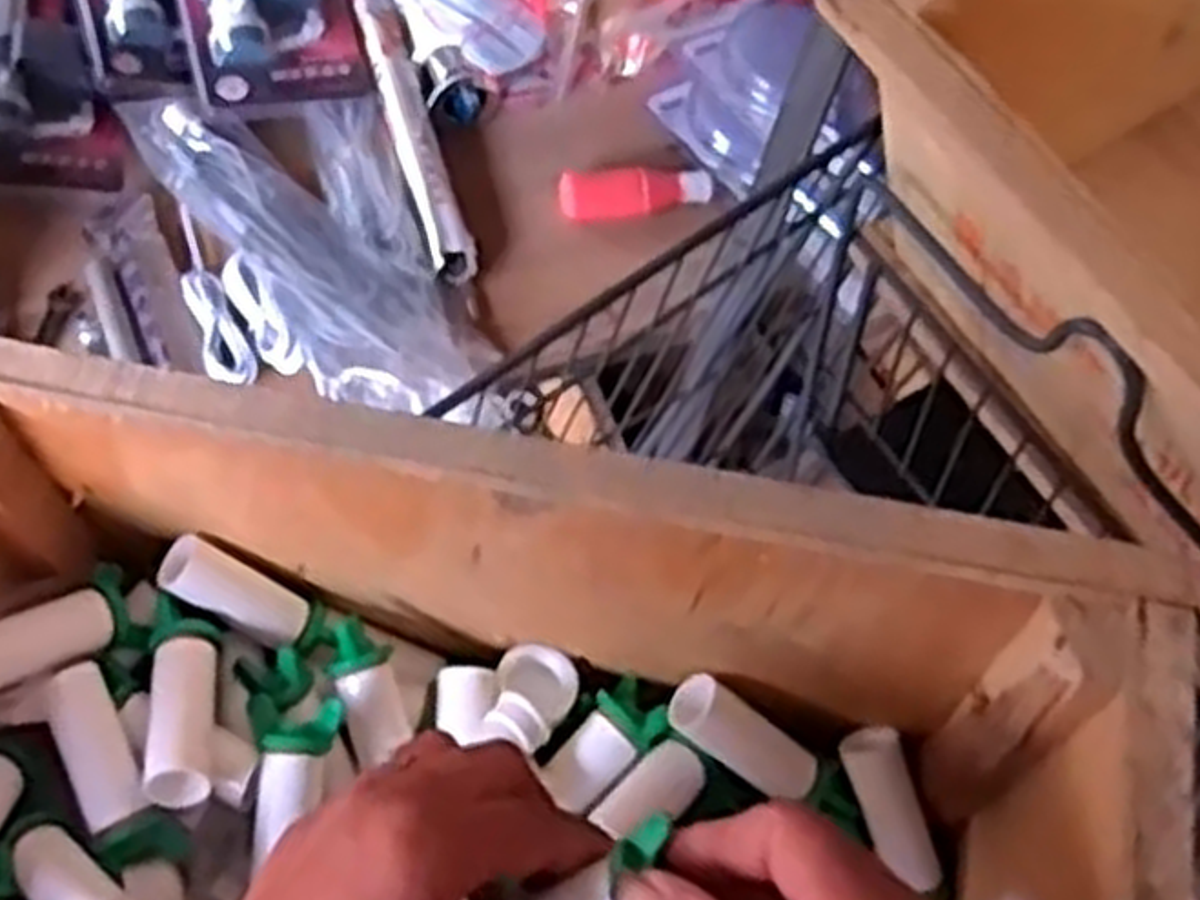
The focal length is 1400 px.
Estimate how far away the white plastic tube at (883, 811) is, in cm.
50.7
